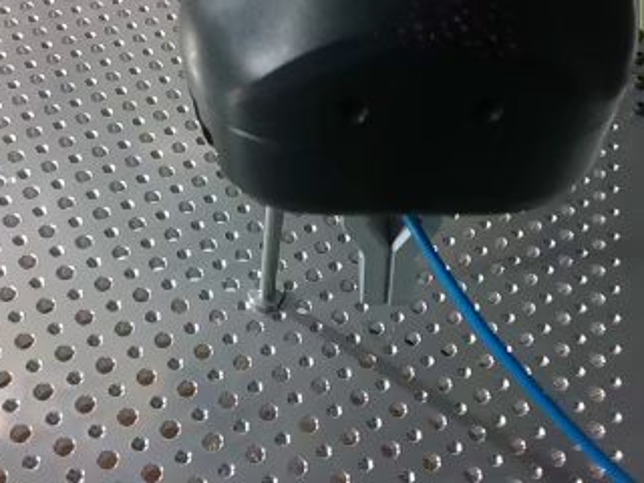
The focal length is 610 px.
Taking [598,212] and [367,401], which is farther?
[598,212]

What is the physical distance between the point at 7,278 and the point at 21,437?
8.1cm

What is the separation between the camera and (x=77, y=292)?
1.028 ft

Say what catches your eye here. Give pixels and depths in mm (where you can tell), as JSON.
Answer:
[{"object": "thin upright post", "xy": [268, 258], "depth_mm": 288}, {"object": "blue cable", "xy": [492, 341]}]

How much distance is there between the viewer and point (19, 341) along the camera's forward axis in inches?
11.72

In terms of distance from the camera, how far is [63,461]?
267 mm

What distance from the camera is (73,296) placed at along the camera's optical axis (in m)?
0.314

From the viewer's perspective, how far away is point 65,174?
35.1cm

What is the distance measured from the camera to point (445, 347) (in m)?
0.322

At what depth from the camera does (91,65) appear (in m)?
0.401

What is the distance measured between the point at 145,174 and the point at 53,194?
5.0 cm

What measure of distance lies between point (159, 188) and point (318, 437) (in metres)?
0.167

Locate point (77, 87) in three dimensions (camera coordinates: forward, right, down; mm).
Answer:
(388, -151, -95)

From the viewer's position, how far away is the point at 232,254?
1.099ft

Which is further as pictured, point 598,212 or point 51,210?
point 598,212

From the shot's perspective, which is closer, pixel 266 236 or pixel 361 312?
pixel 266 236

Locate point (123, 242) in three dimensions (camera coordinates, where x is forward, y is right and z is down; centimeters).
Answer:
(33.1, -10.6, 0.1)

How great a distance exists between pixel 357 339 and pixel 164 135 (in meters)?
0.172
